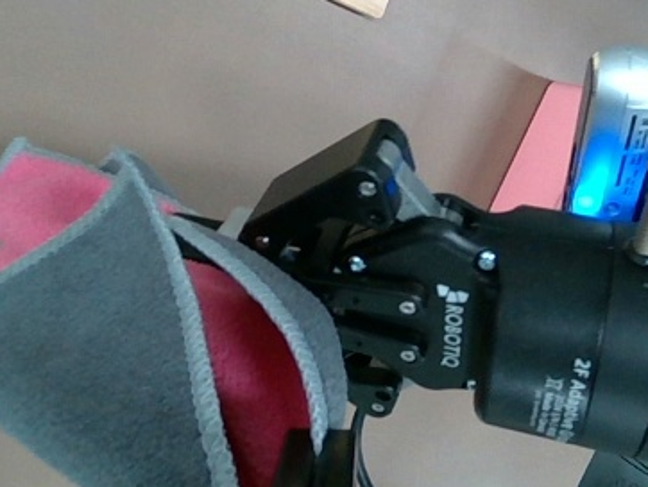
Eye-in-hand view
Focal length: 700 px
Q: Depth check: is the surface at (491, 167) in front of the surface at (342, 176) from the camera's point of view? Return JSON.
A: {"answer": false}
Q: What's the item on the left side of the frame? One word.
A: cloth
Q: How far is the surface at (428, 67) from me, looking through this camera? In centimetres, please. Return JSON.
A: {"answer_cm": 70.5}
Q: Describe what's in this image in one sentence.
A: A black Robotiq two-finger gripper is holding a grey and pinkish-red cloth with light grey stitched edges above a plain beige-brown surface.
Q: If I'm looking through this camera, how far away is the surface at (138, 217)? In centimetres, please. Return JSON.
A: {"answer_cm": 19.1}
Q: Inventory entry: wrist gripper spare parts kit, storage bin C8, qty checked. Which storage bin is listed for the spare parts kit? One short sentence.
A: The spare parts kit is in storage bin C8.
Q: What's the depth of the cloth seen at (122, 344) in this frame? In centimetres, please. Return JSON.
A: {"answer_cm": 18.6}
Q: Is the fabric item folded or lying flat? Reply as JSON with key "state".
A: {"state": "folded"}
